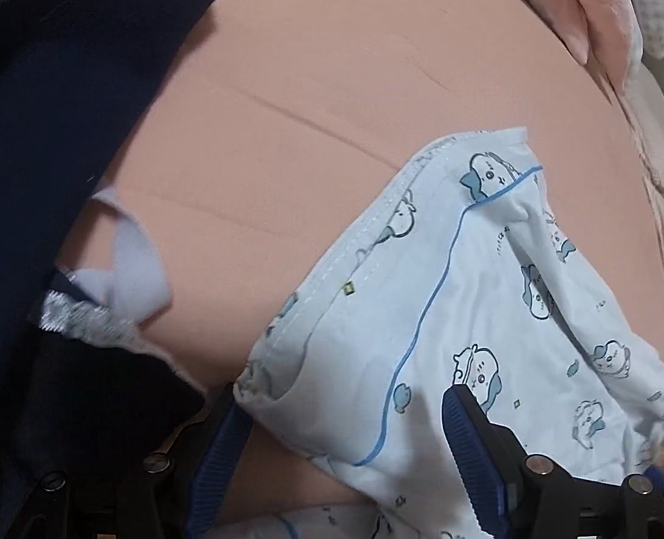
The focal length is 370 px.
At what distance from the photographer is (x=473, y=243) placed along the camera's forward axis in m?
0.177

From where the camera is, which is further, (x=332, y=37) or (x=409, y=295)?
(x=332, y=37)

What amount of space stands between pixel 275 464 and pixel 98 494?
0.068 m

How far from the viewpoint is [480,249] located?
17.9 cm

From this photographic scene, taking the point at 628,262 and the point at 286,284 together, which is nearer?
the point at 286,284

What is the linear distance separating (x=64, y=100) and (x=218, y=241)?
75mm

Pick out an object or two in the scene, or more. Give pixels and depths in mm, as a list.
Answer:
- pink bed (351, 77): 180 mm
- pale blue printed shorts (448, 338): 154 mm

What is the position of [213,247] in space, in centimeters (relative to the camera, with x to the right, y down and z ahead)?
(-4.2, -0.8, 12.8)

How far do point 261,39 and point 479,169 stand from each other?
13.0 cm

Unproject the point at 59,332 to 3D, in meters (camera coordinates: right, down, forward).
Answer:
(-0.077, 0.016, 0.083)

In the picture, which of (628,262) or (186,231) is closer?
(186,231)

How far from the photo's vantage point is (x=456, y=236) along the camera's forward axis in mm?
172

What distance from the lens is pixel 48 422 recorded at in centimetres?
7.7

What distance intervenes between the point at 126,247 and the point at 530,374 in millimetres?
195

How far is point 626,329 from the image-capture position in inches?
7.50

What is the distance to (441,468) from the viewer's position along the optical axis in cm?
12.2

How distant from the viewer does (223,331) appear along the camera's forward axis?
0.122 meters

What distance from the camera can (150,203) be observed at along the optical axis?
0.120 metres
